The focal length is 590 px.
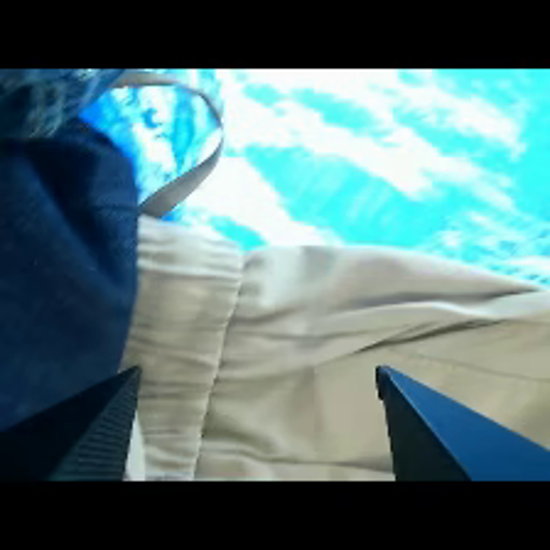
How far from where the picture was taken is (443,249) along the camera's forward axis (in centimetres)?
31.8

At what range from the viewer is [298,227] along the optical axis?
30.2 centimetres

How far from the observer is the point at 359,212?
0.305 meters

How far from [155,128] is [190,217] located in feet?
0.147

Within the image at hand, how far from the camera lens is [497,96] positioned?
0.302 meters

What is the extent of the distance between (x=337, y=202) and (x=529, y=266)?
0.118m

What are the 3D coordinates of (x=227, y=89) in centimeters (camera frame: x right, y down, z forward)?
(-1.4, -9.2, 27.9)

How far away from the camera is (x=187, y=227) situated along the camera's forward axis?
0.289 metres

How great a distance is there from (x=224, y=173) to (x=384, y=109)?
86 millimetres

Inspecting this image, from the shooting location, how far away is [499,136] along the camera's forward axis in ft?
1.007

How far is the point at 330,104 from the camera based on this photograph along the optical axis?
289mm

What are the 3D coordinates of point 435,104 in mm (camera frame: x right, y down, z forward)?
(90, -91, 297)

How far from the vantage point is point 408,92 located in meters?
0.293

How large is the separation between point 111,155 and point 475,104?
0.602ft

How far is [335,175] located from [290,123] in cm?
3.4

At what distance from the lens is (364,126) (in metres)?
0.294

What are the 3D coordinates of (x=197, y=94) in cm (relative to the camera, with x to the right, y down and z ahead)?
(-2.8, -8.9, 27.6)

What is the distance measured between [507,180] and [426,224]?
0.163 feet
